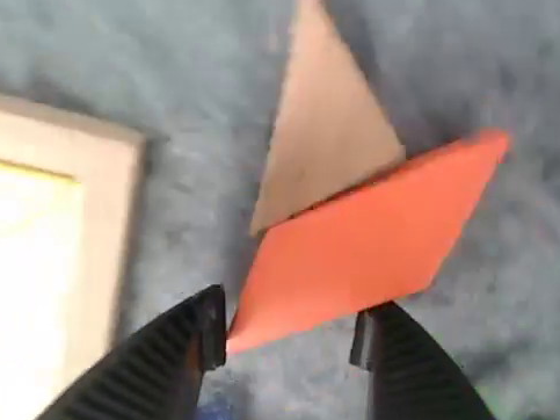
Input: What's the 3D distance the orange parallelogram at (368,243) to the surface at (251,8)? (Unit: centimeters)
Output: approximately 4.8 centimeters
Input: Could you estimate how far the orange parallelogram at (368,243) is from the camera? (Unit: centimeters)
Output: approximately 10.2 centimeters
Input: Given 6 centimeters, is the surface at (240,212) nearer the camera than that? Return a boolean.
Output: false
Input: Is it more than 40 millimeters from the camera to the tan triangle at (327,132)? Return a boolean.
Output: true
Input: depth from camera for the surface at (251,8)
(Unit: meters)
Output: approximately 0.093 meters
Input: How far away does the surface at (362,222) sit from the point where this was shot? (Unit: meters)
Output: approximately 0.100 meters
